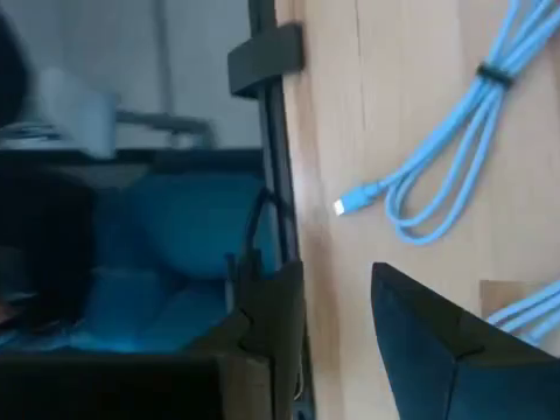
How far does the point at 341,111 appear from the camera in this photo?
0.577 ft

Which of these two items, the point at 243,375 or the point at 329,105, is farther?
the point at 329,105

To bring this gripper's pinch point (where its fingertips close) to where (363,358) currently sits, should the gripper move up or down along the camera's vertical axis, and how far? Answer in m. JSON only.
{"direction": "down", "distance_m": 0.055}

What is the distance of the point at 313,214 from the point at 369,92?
67 mm

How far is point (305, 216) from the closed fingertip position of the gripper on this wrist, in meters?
0.095

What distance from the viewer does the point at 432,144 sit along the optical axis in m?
0.141

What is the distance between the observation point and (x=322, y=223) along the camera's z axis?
7.62 inches

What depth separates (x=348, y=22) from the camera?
0.167m

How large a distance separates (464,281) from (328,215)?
0.235 ft

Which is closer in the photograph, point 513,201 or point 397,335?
point 397,335

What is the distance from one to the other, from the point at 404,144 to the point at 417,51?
1.42 inches

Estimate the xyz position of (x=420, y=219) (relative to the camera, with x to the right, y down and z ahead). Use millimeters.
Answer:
(58, 4, 152)

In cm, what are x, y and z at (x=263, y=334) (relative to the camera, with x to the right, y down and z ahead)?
(-0.3, 2.1, 6.4)

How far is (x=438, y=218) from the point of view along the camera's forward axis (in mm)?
148

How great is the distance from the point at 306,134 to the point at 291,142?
0.012m

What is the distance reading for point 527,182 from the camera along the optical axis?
0.403 ft

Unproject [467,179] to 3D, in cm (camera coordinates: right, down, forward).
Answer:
(7.0, -1.2, 13.7)

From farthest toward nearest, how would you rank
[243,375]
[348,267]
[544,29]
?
[348,267], [544,29], [243,375]

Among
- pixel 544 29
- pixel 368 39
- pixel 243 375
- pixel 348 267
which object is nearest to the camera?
pixel 243 375

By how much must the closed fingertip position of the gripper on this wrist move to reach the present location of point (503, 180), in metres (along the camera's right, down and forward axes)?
(0.061, -0.030, 0.020)

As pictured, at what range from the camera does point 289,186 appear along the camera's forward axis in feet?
0.679

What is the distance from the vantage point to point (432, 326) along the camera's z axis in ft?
0.218

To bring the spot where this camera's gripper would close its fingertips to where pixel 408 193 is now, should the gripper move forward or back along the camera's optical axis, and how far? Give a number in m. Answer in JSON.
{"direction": "forward", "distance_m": 0.047}

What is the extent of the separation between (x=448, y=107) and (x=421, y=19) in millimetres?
36

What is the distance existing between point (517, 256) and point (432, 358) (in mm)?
85

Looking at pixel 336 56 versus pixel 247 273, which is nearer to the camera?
pixel 336 56

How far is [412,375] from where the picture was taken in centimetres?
7.4
